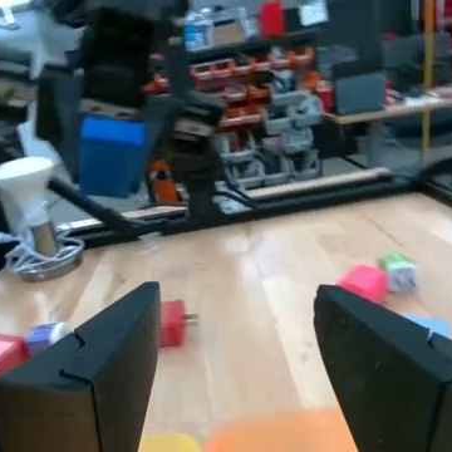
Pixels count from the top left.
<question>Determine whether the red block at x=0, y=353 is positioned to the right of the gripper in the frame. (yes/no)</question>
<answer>No</answer>
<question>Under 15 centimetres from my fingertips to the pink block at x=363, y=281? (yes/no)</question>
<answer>No</answer>
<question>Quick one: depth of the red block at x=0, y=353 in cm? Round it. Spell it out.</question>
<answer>Thirty-nine centimetres</answer>
